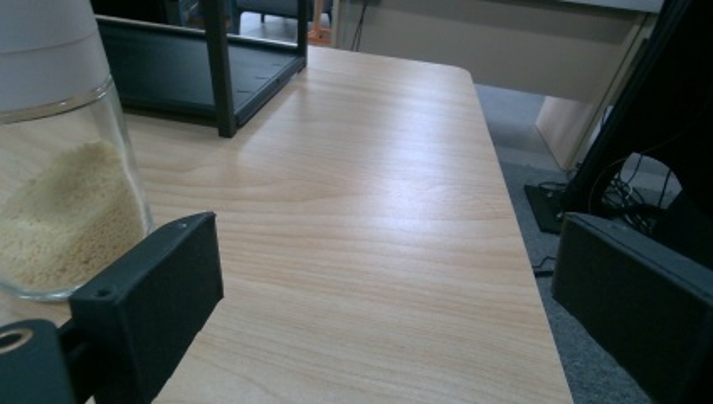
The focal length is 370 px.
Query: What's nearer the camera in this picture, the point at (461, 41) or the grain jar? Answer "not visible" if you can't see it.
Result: the grain jar
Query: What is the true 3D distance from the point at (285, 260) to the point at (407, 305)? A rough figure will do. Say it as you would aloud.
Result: six centimetres
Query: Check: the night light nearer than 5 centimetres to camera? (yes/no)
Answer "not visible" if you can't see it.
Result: not visible
